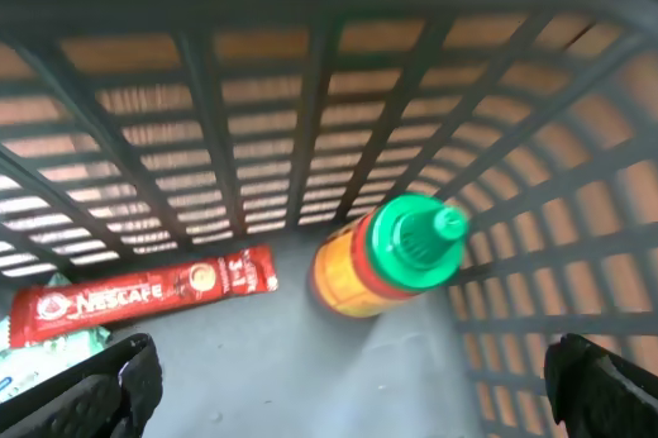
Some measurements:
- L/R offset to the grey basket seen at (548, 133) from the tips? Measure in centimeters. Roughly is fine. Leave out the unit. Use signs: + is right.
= 8
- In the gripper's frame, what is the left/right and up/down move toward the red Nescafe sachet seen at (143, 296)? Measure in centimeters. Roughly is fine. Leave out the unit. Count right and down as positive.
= (-13, 9)
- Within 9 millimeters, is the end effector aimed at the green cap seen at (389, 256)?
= no
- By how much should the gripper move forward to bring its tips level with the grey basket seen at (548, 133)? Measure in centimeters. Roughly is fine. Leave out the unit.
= 11
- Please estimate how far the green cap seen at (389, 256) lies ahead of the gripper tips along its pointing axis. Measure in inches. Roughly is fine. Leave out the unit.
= 3
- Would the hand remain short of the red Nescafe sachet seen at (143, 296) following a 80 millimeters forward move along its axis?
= yes
